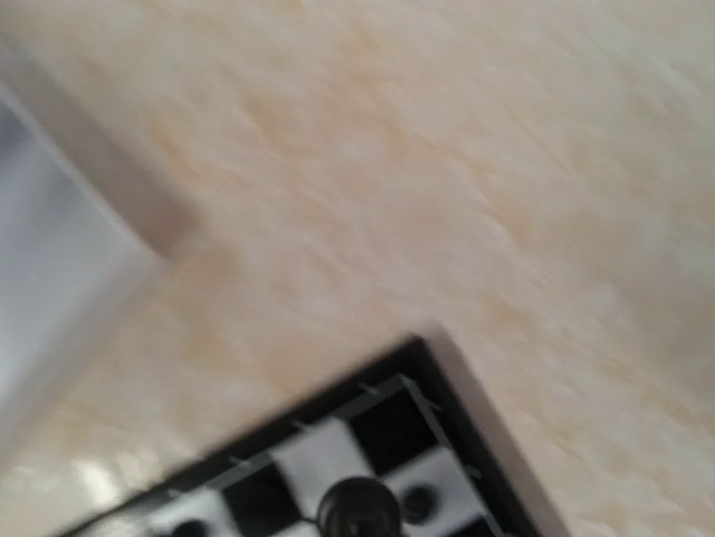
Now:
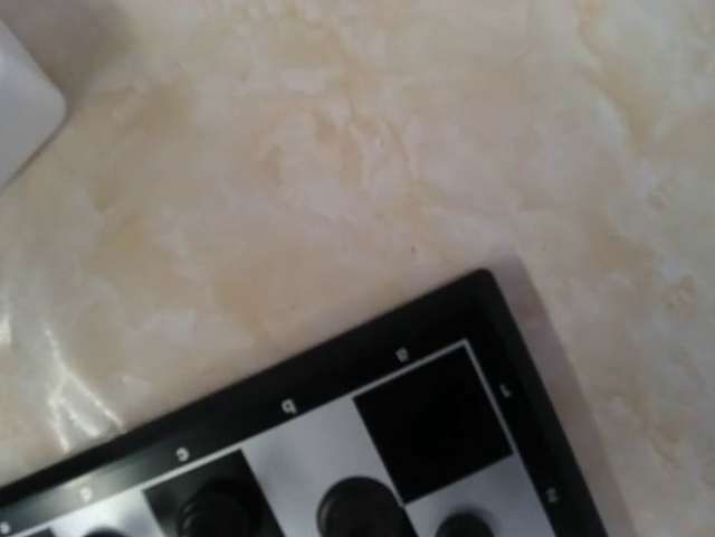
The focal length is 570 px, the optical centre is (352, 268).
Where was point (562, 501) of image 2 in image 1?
[483, 479]
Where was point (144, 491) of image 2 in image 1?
[218, 491]
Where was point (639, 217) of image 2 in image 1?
[525, 294]
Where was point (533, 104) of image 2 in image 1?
[447, 233]
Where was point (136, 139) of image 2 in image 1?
[207, 280]
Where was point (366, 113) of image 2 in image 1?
[344, 252]
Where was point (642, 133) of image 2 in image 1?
[523, 239]
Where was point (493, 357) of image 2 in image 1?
[426, 388]
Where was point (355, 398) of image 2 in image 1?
[344, 420]
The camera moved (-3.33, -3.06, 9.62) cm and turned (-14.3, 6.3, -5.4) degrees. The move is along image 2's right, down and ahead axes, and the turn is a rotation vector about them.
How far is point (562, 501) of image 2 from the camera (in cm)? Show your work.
Match in image 1: (483, 479)
Lens distortion: too large to triangulate
Depth ≈ 13.9 cm
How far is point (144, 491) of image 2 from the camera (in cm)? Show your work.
Match in image 1: (218, 491)
Lens distortion: too large to triangulate
Depth ≈ 14.3 cm
